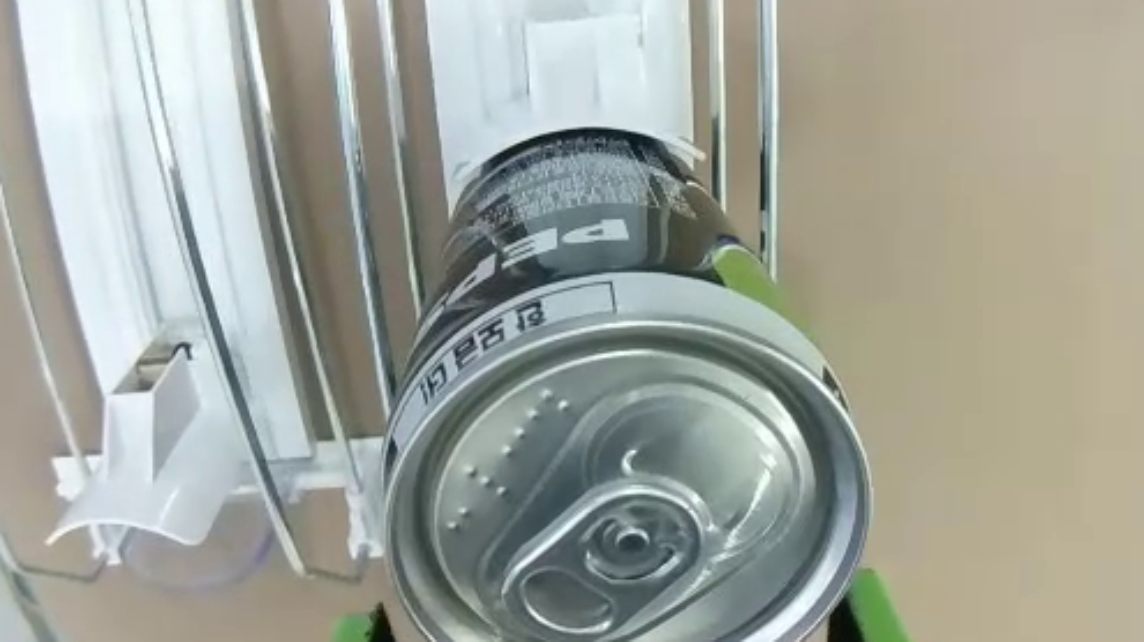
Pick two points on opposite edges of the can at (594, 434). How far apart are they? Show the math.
Real size ≈ 5.2 cm
Edges: (389, 565), (785, 314)
Size in the image = √((785 - 389)² + (565 - 314)²) = 469 px
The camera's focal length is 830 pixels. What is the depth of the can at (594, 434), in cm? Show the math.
Depth = focal length × real size / size in the image = 830 × 5.2 / 469 = 9.2 cm
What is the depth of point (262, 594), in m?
0.280
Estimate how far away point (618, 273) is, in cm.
8.8
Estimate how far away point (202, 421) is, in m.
0.218
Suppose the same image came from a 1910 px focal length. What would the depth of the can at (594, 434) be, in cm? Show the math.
Depth = focal length × real size / size in the image = 1910 × 5.2 / 469 = 21.2 cm
